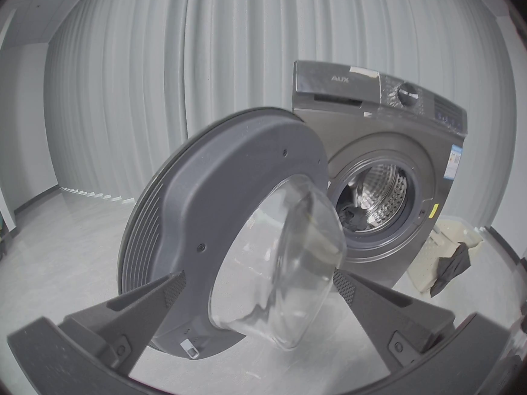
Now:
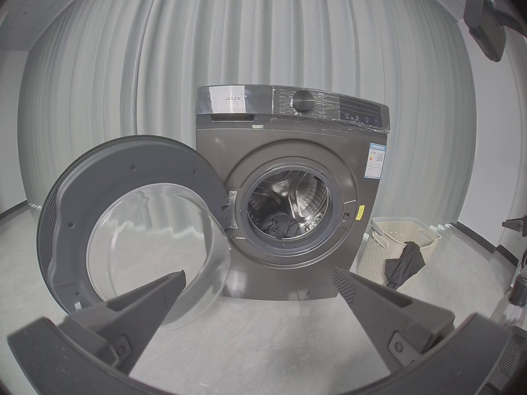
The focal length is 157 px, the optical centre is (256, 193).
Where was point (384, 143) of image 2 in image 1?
[461, 146]
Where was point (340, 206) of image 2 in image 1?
[419, 203]
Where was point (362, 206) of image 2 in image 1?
[436, 205]
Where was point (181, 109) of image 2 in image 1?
[236, 87]
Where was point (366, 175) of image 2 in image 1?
[445, 175]
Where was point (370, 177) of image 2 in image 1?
[447, 178]
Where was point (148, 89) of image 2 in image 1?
[197, 65]
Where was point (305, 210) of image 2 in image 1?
[367, 202]
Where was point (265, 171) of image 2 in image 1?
[364, 163]
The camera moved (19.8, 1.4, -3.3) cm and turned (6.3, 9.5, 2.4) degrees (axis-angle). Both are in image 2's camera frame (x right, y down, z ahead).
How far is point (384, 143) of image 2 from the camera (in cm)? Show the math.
Match in image 1: (461, 146)
Lens distortion: too large to triangulate
Depth by eye ≈ 39.6 cm
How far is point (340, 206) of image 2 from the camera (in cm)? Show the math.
Match in image 1: (419, 203)
Lens distortion: too large to triangulate
Depth by eye ≈ 48.2 cm
